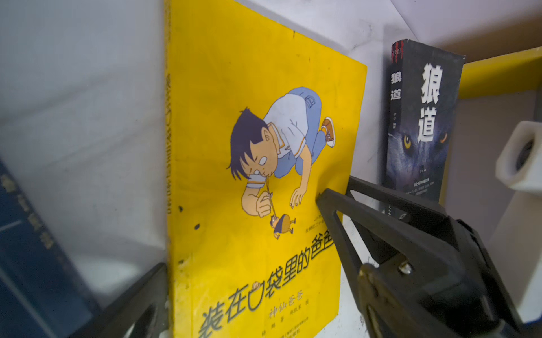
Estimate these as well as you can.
If the camera focused exactly on the dark book at (426, 68), would the yellow cartoon book at (264, 94) be blurred because it lies behind the focus or in front of the focus?
(A) in front of the focus (B) behind the focus
A
If the dark book at (426, 68) tows the yellow cartoon book at (264, 94) behind it, which way is the pair heading in the image, right or left?
(A) left (B) right
B
Looking at the front of a transparency of this image, is the yellow cartoon book at (264, 94) on the right or left of the dark book at (426, 68)?
(A) left (B) right
A
A robot must accept the correct claim about distance to the camera. Which does it accept: the yellow cartoon book at (264, 94) is nearer or the dark book at (426, 68) is nearer?
(A) the yellow cartoon book is nearer (B) the dark book is nearer
A
